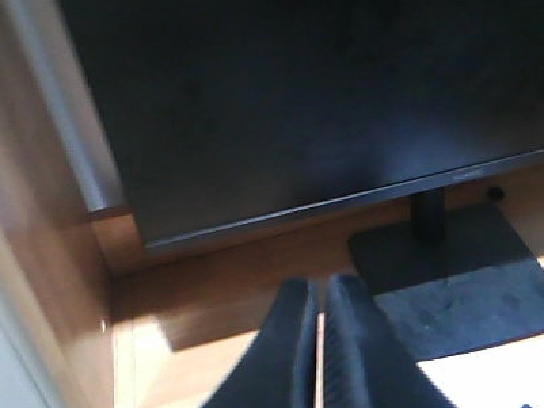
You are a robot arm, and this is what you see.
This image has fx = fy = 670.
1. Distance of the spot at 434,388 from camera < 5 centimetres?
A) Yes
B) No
B
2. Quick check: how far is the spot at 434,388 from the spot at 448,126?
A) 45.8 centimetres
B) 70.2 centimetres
A
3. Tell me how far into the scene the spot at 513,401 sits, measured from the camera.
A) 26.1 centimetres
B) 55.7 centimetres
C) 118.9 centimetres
B
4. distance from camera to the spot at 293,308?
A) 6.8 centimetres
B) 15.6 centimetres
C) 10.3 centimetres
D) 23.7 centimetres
C
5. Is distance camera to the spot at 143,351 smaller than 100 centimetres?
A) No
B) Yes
B
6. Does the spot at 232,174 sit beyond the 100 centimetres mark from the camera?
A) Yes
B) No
B
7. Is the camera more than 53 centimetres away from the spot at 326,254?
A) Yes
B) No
A
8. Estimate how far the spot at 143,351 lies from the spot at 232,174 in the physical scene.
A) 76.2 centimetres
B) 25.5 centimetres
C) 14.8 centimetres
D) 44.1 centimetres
B
